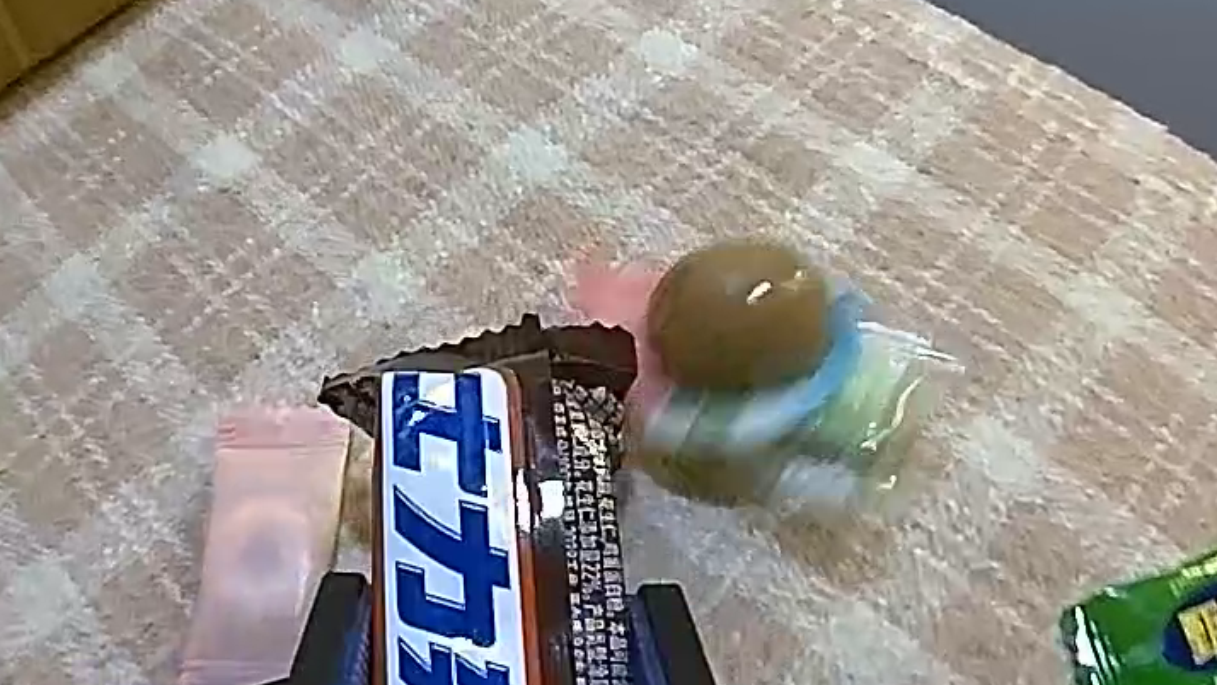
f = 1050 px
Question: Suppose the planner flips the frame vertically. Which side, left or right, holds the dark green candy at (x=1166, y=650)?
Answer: Right.

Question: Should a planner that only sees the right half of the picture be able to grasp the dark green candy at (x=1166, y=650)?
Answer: Yes.

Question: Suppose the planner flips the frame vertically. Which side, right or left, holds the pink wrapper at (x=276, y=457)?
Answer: Left.

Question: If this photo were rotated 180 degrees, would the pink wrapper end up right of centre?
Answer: Yes.

